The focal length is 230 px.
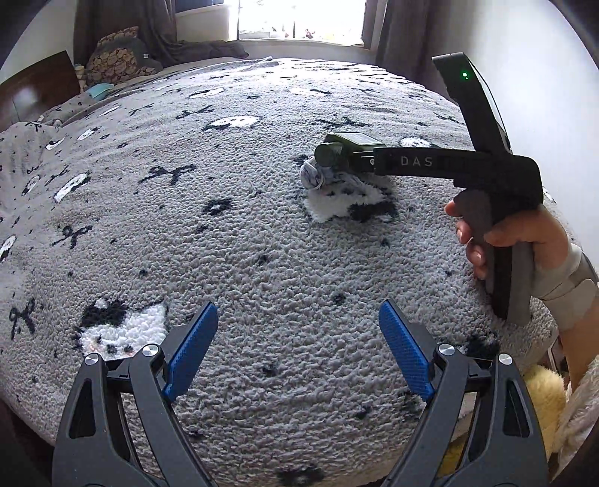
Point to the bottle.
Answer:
(337, 149)

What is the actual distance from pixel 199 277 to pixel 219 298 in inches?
0.95

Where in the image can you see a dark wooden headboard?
(33,86)

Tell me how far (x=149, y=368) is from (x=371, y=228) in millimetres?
189

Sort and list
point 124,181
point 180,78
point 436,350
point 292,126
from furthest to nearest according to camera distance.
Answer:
point 180,78, point 292,126, point 124,181, point 436,350

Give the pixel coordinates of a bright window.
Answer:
(299, 18)

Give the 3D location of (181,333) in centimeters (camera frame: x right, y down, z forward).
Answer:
(-5.1, 4.0, 8.4)

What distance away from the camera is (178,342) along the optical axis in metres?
0.078

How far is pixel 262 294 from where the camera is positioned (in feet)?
0.500

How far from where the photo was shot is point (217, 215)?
196 millimetres

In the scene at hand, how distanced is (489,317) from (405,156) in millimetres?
150

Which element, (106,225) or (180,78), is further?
(180,78)

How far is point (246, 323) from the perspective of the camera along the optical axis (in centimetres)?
13.9

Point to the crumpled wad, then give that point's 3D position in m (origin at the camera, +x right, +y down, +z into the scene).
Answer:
(314, 175), at (0.013, -0.061, 0.211)

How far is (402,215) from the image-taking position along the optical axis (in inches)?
8.35

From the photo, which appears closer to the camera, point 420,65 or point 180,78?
point 180,78

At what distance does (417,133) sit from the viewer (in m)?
0.351

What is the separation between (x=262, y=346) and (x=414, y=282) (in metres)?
0.122

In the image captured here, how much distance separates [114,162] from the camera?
0.878ft

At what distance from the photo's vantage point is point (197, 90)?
19.01 inches

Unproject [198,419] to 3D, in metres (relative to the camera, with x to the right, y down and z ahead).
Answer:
(-0.060, 0.105, 0.096)
